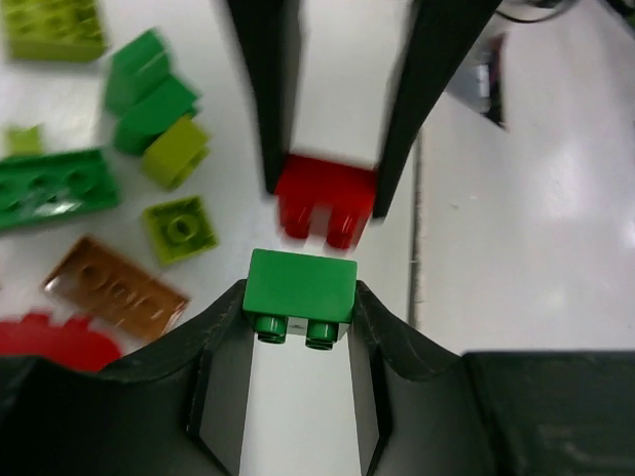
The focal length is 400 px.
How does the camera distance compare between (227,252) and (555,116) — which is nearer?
(227,252)

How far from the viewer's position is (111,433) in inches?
2.05

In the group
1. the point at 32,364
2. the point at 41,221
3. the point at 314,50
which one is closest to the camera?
the point at 32,364

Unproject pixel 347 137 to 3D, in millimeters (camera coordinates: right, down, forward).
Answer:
(25, -81, 326)

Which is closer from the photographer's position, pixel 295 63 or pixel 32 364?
pixel 32 364

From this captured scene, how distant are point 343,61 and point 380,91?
43 millimetres

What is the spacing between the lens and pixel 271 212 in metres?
0.274

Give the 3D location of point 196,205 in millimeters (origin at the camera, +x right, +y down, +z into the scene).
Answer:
(-68, -18, 227)

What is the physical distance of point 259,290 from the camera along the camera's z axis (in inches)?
4.57

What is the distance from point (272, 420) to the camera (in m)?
0.241

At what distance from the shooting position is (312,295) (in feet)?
0.381

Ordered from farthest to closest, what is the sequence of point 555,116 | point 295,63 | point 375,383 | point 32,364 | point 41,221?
point 555,116 > point 41,221 > point 295,63 > point 375,383 > point 32,364

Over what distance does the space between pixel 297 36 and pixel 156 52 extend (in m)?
0.119

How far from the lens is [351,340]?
12.8cm

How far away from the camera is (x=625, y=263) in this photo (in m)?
0.544

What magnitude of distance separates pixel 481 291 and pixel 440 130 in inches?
6.22

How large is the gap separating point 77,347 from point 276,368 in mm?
115

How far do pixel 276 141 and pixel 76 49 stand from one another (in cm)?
16.6

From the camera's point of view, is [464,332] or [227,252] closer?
[227,252]

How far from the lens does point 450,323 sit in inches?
13.21

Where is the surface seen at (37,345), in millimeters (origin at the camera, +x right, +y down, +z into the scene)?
(-116, 45, 166)

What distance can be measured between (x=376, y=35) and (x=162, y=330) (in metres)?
0.320

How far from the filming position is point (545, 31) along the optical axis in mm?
575
